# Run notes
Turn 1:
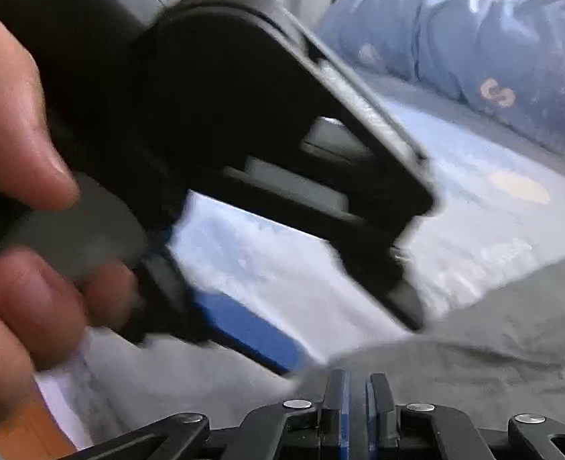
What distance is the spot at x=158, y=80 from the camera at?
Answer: 0.112 m
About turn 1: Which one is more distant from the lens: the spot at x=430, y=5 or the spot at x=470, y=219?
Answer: the spot at x=430, y=5
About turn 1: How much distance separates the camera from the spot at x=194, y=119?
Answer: 0.120 m
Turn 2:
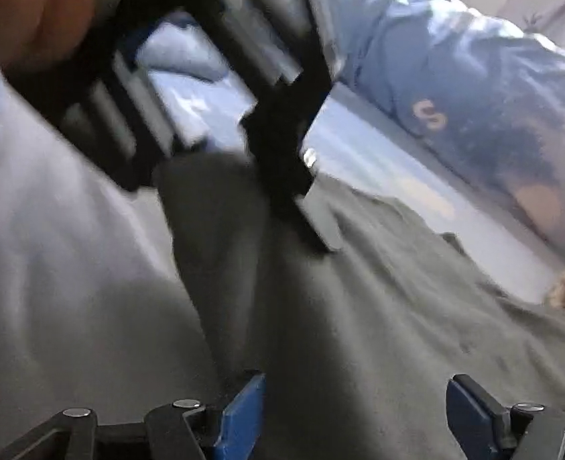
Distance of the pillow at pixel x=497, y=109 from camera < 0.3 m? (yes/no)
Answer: no
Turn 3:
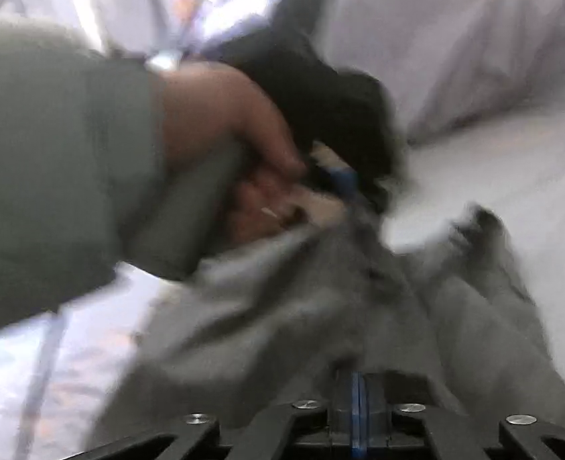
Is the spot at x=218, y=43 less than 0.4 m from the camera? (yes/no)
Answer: yes
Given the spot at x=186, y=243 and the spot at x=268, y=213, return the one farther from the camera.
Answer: the spot at x=268, y=213
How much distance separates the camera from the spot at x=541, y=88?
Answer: 0.660 m
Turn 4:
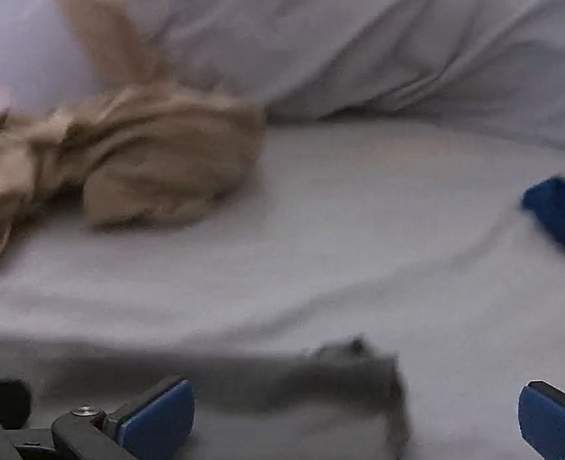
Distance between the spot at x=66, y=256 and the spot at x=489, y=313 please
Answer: 0.246 m
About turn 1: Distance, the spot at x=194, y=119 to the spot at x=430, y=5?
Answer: 0.852 m
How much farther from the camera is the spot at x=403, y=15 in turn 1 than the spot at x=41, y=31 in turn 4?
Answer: 0.362 m
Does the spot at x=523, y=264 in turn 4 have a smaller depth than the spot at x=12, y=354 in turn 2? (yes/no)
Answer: no
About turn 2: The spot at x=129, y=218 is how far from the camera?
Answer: 0.243 m
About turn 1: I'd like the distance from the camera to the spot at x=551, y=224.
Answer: 0.465 m
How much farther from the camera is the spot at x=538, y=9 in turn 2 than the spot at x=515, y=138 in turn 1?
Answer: 0.475 m
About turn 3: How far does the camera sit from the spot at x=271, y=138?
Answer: 0.235 m
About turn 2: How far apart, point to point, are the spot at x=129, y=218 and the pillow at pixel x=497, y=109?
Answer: 0.643 m
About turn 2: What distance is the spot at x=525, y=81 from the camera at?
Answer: 0.716 m
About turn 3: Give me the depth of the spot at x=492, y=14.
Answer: 0.662 m
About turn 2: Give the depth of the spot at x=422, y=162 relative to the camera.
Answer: 0.697 m
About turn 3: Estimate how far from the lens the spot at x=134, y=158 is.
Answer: 0.177 m
